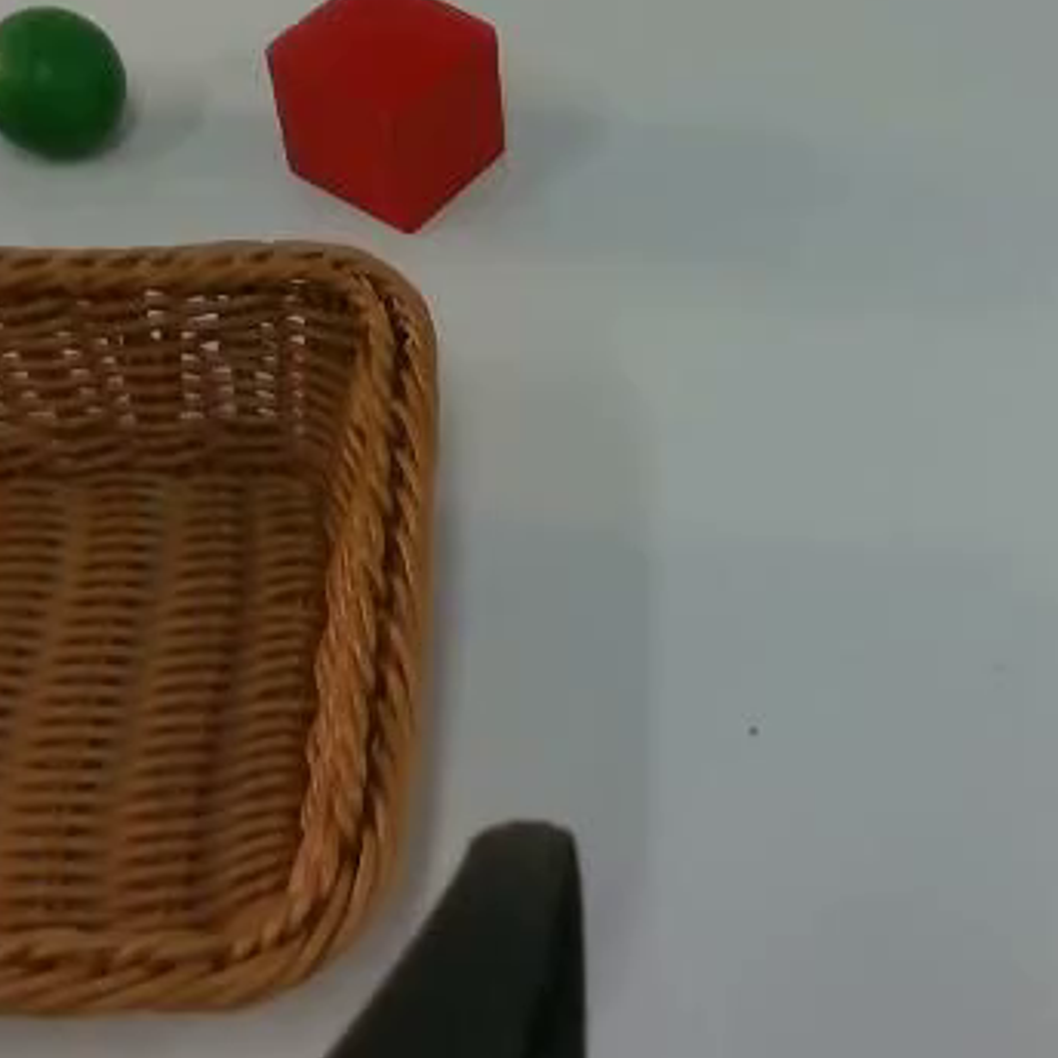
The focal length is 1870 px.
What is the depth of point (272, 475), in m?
0.481
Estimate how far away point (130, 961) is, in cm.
35.2
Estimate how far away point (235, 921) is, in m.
0.360
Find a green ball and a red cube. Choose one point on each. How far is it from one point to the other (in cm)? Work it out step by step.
Green ball: pixel (47, 81), depth ≈ 55.1 cm
Red cube: pixel (385, 96), depth ≈ 52.2 cm
Offset in the image plane ≈ 10.3 cm
Depth offset = 55.1 - 52.2 = 2.9 cm
Distance = √(offset in the image plane² + depth offset²) = √(10.3² + 2.9²) = 10.7 cm
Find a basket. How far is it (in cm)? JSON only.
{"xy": [376, 582], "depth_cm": 40.2}
